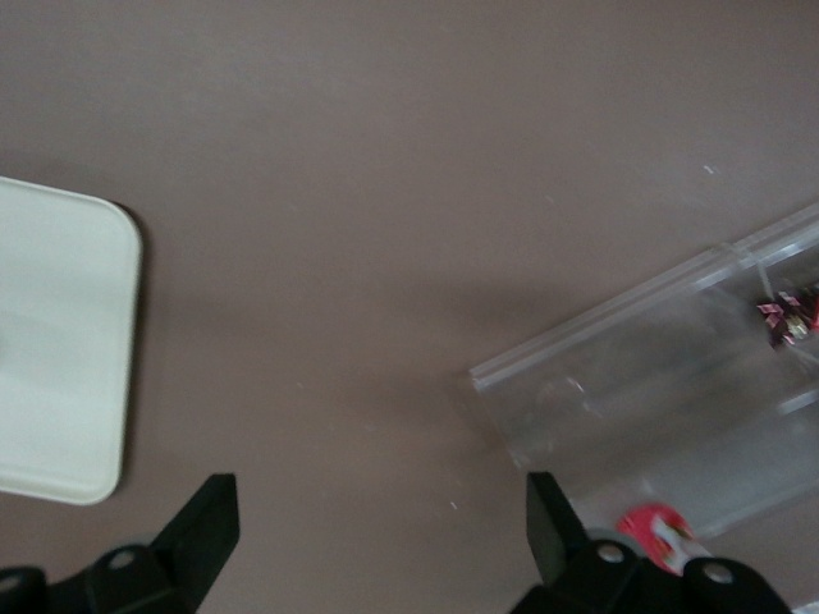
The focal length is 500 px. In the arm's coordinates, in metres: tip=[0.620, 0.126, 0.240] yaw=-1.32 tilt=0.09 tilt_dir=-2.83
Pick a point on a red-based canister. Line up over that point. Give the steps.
Red-based canister: pixel (657, 527)
Where the gripper would land: (402, 306)
Offset right in the picture ≈ 0.166 m
Offset up in the picture ≈ -0.128 m
Picture right, in the arm's axes = (cos(yaw), sin(yaw)) = (cos(-1.32), sin(-1.32)) = (0.248, -0.969)
Picture up, in the arm's axes = (-sin(yaw), cos(yaw)) = (0.969, 0.248)
Move = offset right × picture right + offset up × picture up = 0.166 × (0.248, -0.969) + (-0.128) × (0.969, 0.248) = (-0.083, -0.193) m
Goal = tip + move = (0.620, 0.126) + (-0.083, -0.193) = (0.537, -0.067) m
Length of the move = √((-0.083)² + (-0.193)²) = 0.210 m
Lined up to begin with (within 0.02 m)? 0.210 ≥ 0.02, so no
